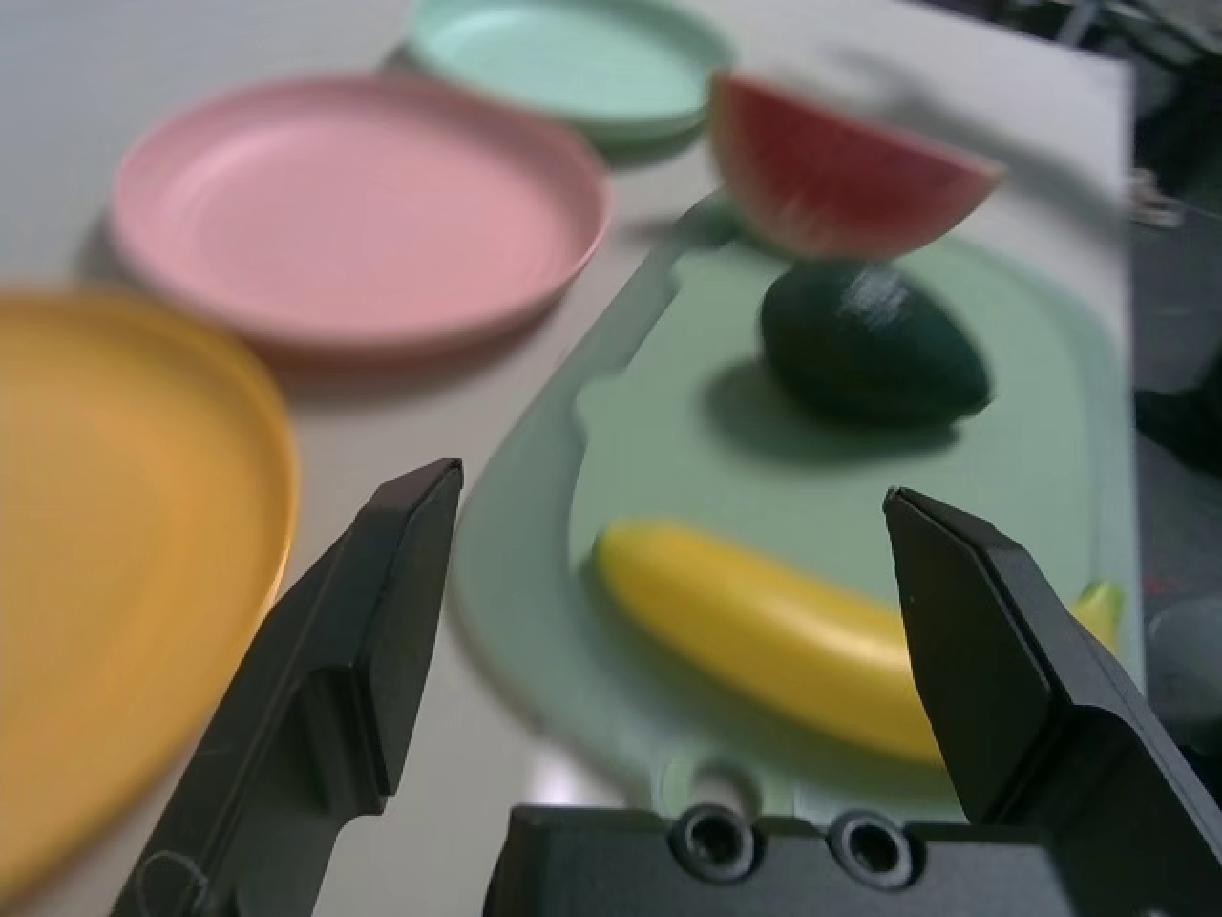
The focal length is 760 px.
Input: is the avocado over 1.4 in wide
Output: Yes.
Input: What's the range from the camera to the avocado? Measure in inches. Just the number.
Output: 10.2
